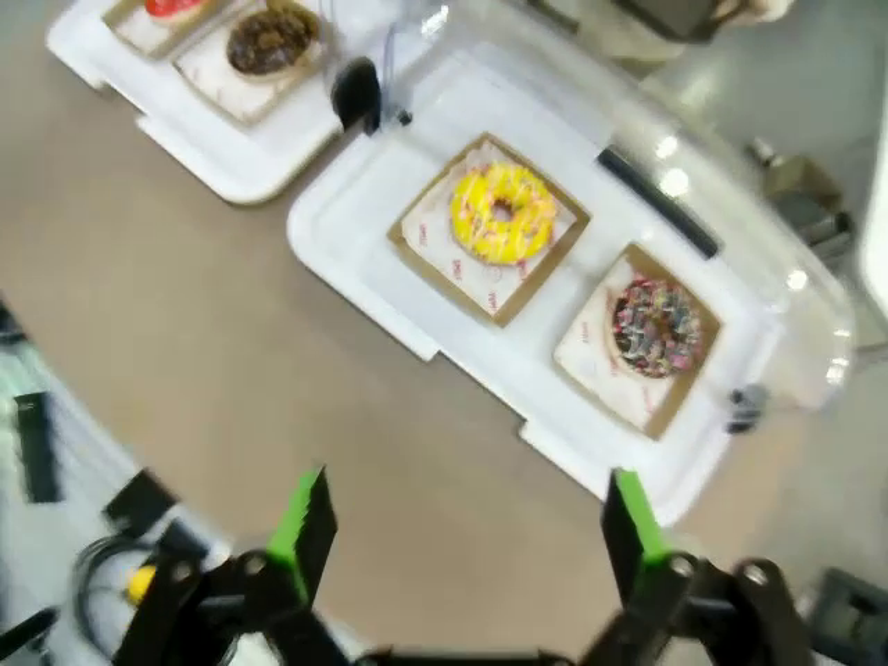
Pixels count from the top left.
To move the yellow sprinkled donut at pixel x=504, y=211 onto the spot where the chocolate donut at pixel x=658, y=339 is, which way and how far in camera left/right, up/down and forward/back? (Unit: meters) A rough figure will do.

right by 0.14; down by 0.12; back by 0.02

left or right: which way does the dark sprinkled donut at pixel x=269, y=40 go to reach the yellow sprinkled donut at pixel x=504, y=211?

right

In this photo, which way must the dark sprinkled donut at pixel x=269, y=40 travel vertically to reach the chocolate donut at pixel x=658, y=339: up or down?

down

